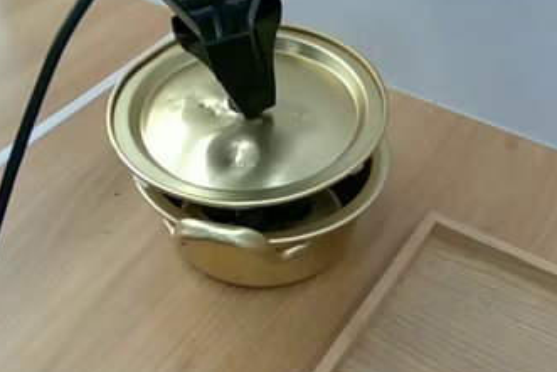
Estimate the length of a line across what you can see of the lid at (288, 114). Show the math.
Actual size ~ 16.7 cm
Edges: (111, 138), (386, 101)
Size in pixels = sqrt((386 - 111)**2 + (138 - 101)**2) = 277 px
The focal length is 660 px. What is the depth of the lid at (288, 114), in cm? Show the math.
Depth = focal length * actual size / size in pixels = 660 * 16.7 / 277 = 39.8 cm
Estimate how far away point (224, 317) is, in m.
0.42
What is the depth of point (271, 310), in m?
0.42
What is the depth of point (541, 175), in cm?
51.4
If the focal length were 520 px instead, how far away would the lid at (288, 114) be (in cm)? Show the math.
Depth = focal length * actual size / size in pixels = 520 * 16.7 / 277 = 31.4 cm
